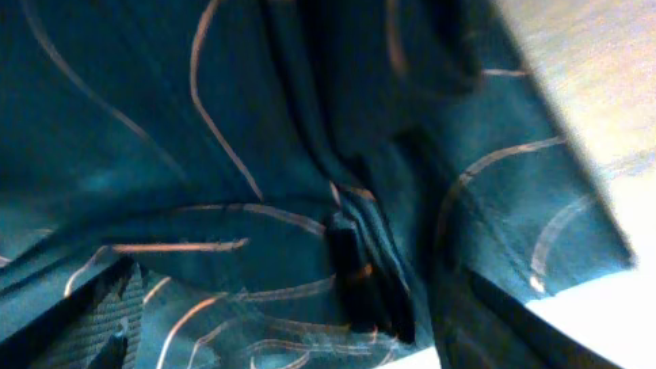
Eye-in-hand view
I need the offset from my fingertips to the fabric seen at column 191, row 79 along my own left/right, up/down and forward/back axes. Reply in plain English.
I'd say 0.6 in to the left, 1.9 in up and 0.0 in back.
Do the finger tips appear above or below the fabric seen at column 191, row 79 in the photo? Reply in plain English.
In the photo, the finger tips are below the fabric seen at column 191, row 79.
